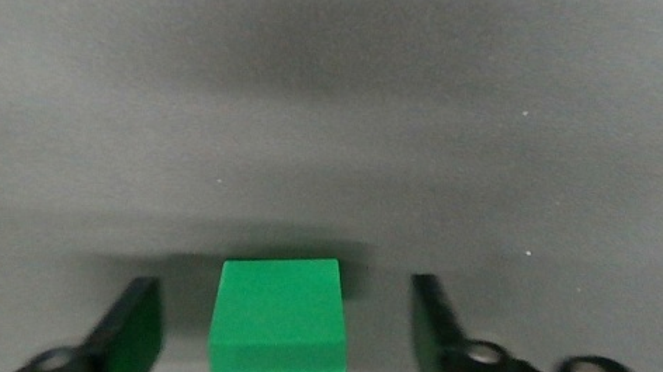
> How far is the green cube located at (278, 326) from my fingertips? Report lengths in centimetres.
approx. 3.0 cm
